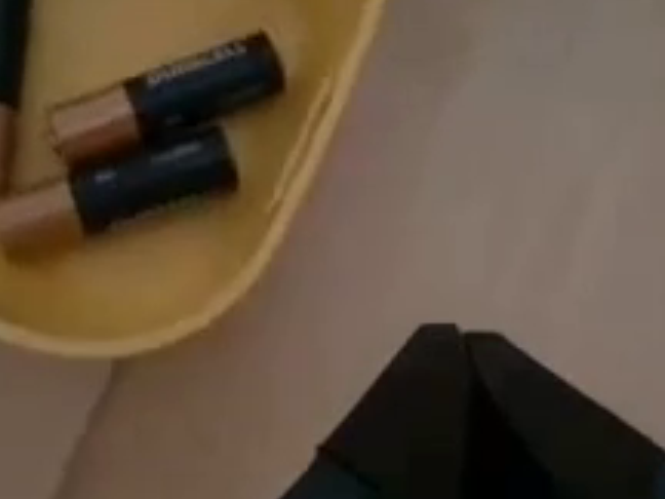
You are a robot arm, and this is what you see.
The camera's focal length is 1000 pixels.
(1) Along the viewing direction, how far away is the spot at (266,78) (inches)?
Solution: 8.1 in from the camera.
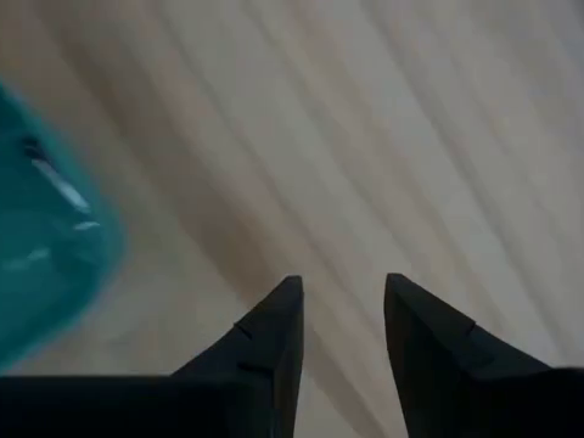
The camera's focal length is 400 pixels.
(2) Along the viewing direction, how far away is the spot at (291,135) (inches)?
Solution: 8.1 in from the camera.
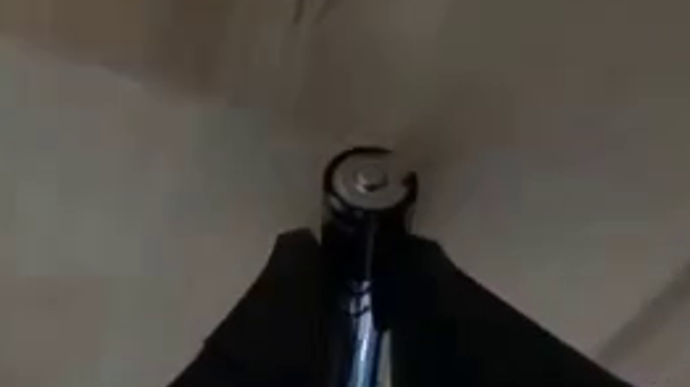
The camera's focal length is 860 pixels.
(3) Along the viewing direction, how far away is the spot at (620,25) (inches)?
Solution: 3.5 in from the camera.
